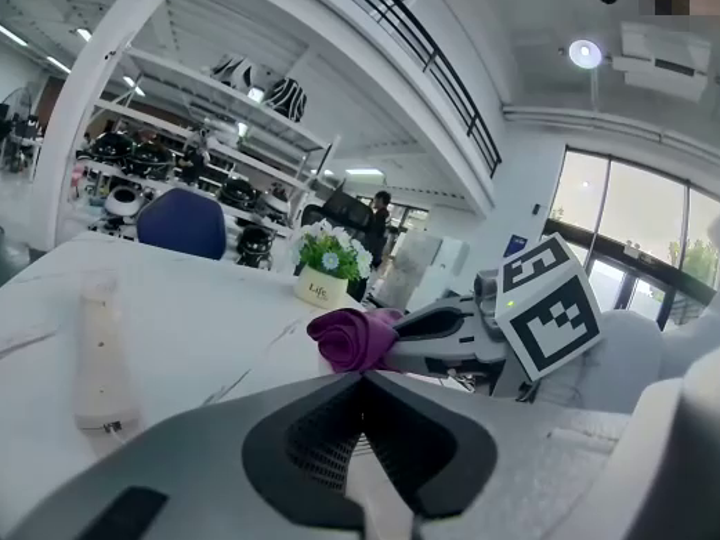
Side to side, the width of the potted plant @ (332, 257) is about 183 mm.
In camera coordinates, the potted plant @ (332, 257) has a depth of 427 mm.
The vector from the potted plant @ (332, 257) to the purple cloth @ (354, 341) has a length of 269 mm.
